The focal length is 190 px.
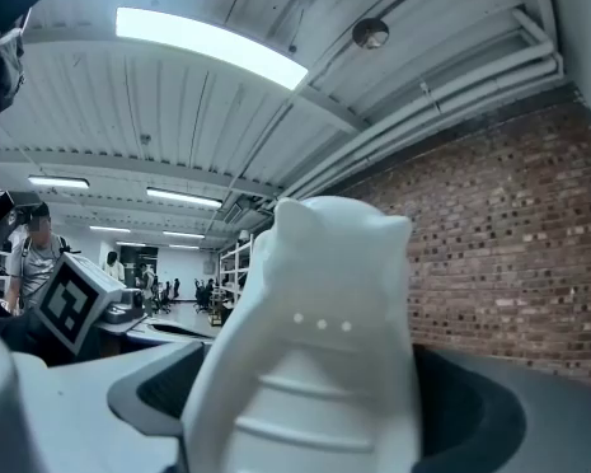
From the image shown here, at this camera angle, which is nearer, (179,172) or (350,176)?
(350,176)

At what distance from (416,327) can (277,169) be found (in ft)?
8.419

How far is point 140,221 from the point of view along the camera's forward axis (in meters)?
4.226

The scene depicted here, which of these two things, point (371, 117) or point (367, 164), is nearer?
point (371, 117)

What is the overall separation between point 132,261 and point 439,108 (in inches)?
288.30

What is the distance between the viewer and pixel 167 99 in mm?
1403

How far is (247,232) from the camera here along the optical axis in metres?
3.572

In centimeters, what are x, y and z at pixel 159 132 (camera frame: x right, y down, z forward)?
(-152.7, -117.9, 180.0)

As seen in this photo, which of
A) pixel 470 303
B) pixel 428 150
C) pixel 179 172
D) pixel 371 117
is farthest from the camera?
pixel 179 172

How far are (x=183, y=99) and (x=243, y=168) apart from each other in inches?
47.43

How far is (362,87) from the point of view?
1357 mm

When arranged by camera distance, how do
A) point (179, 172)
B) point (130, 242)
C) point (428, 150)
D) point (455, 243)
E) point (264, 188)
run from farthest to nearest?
point (130, 242)
point (264, 188)
point (179, 172)
point (428, 150)
point (455, 243)

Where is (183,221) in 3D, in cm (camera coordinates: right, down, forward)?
(-274.3, -38.6, 438.4)

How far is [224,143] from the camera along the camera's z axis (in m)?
2.098

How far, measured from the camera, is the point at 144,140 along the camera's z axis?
6.050 feet

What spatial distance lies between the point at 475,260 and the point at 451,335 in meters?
0.574

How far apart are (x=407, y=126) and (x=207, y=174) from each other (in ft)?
8.320

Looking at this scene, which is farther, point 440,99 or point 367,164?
point 367,164

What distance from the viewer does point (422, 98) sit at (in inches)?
40.86

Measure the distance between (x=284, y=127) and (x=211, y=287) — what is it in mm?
5037

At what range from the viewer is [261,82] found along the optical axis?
123.3cm

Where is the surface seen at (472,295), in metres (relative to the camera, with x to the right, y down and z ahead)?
(1.217, 0.389, 0.981)

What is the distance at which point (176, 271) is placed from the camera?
17.102 feet
